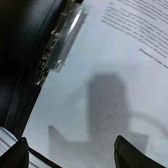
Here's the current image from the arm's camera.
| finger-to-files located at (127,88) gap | 7.9 cm |
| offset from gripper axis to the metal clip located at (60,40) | Left by 1.0 cm; up by 7.2 cm |
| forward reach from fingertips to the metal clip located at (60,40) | 6.3 cm |
